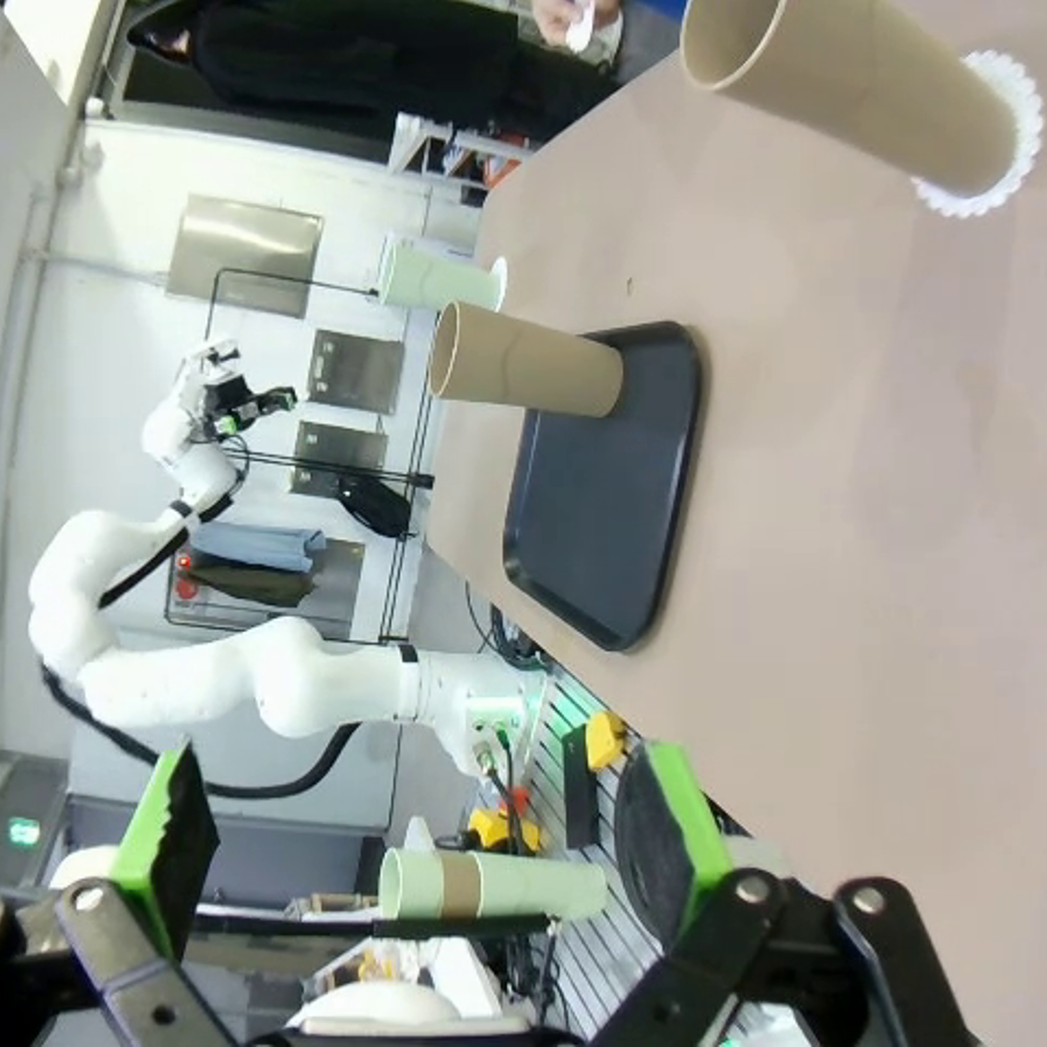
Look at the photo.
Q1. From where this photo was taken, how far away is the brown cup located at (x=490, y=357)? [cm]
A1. 63.0

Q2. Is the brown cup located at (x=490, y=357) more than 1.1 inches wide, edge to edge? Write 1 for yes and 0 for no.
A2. 1

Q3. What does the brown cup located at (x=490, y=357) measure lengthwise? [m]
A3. 0.167

